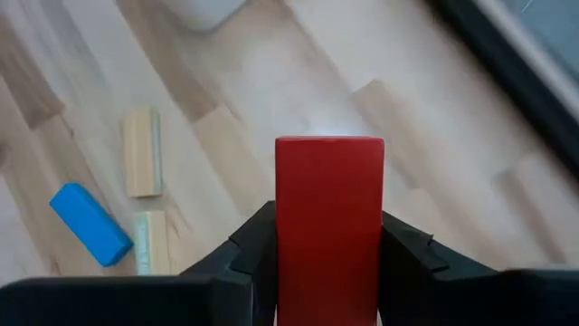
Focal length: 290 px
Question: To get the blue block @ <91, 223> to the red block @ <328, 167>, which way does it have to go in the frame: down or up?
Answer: Up

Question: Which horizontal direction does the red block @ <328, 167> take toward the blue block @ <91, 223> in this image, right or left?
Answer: Left

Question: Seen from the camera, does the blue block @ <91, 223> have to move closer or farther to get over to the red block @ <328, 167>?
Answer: Closer

